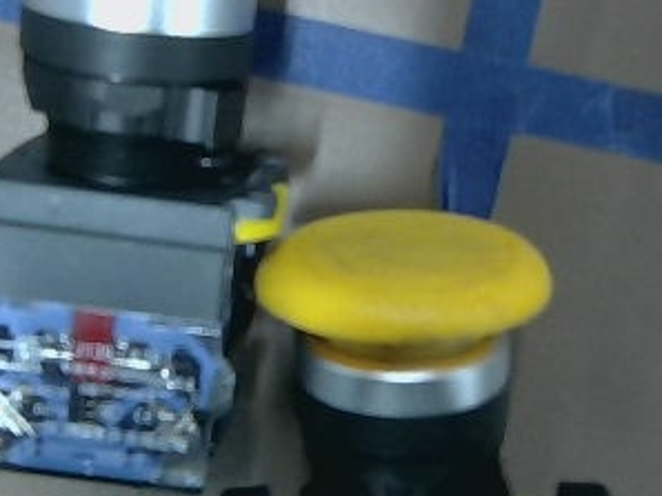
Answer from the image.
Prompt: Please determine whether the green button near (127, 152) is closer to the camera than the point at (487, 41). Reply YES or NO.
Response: YES

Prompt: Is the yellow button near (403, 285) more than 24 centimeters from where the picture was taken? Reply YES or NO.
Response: NO

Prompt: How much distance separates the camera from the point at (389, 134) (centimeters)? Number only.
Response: 15.3

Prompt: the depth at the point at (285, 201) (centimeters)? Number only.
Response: 14.0

